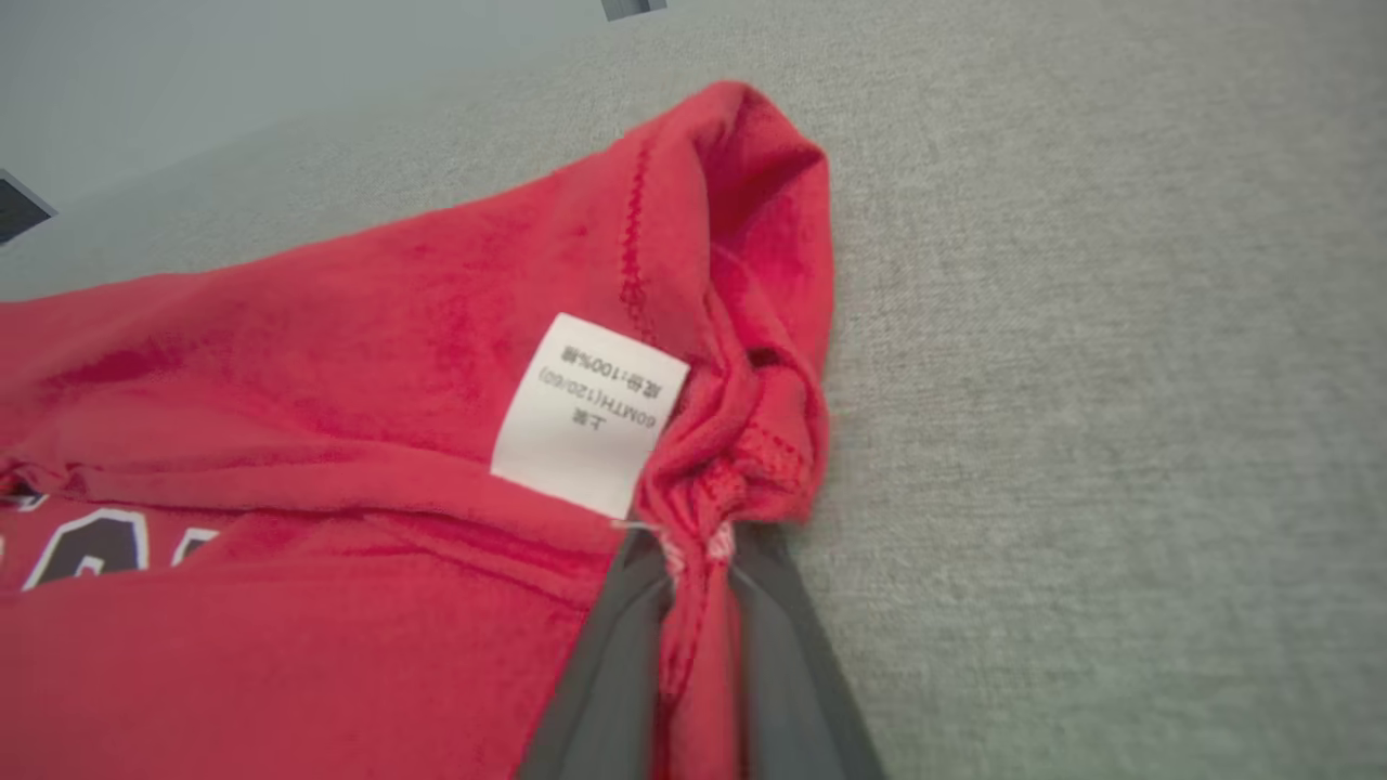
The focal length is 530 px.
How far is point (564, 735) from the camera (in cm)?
5.6
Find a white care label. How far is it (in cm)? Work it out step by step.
Pixel: (592, 411)
Edges: (554, 495), (622, 335)
Apparent span = √((622 - 554)² + (495 - 335)²) = 174 px
Physical span ≈ 3.0 cm
Distance from the camera = focal length × physical span / apparent span = 530 × 3.0 / 174 = 9.1 cm
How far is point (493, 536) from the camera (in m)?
0.095
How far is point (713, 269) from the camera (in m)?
0.100
